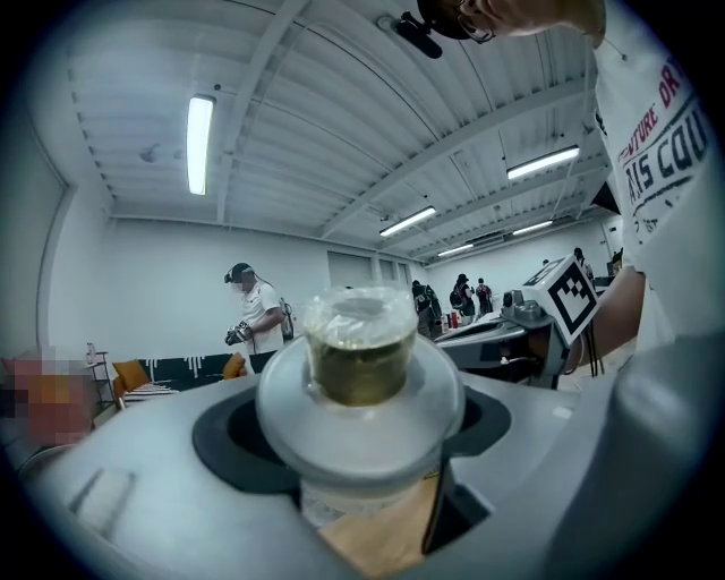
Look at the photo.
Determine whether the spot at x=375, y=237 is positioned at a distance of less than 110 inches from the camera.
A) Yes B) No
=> B
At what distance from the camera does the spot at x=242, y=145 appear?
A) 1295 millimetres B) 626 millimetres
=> A
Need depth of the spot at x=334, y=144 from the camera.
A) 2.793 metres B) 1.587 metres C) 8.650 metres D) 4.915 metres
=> B
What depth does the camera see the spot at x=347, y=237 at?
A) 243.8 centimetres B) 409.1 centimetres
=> B
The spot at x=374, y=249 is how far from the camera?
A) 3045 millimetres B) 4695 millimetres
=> B
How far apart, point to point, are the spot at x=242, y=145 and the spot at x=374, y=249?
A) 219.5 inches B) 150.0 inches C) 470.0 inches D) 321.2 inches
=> B
